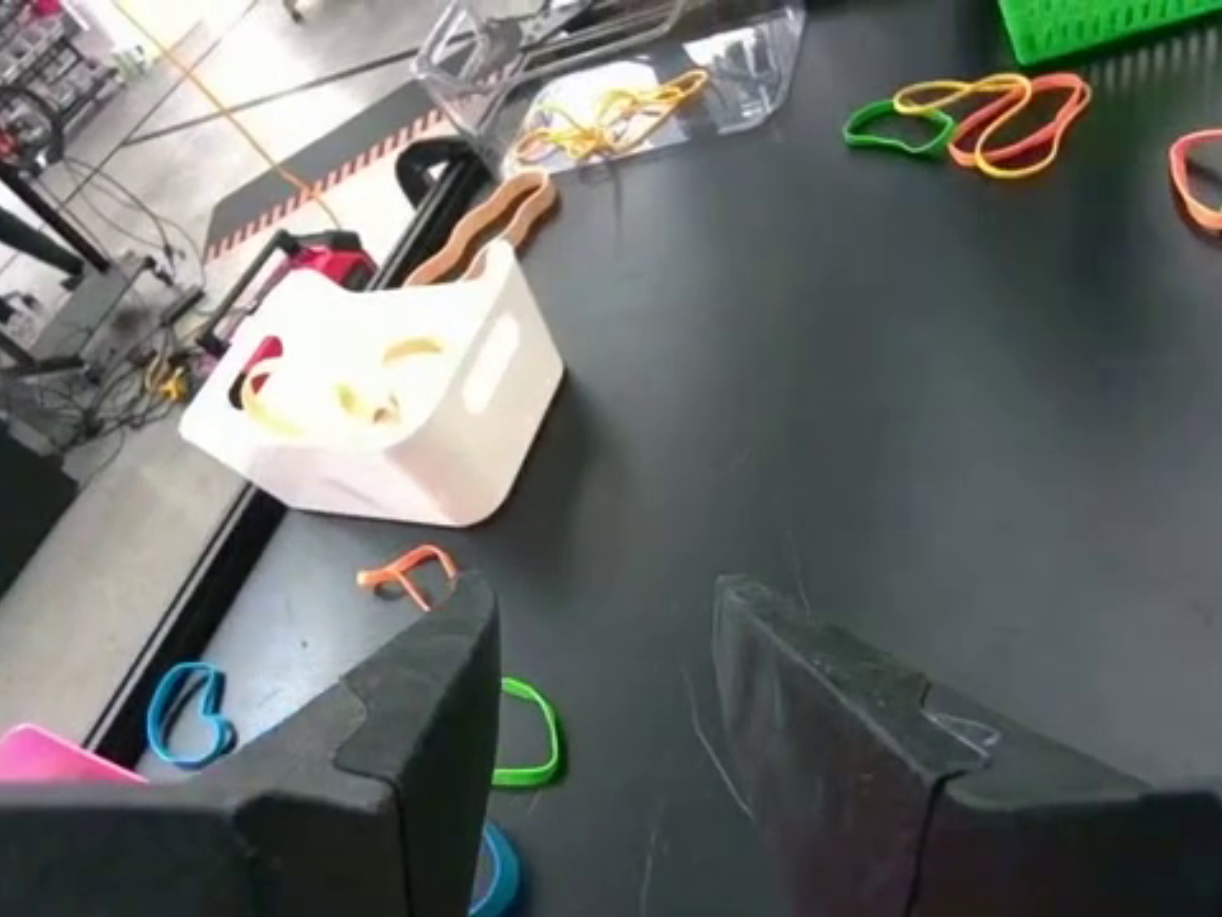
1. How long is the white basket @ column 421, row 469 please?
~22.5 cm
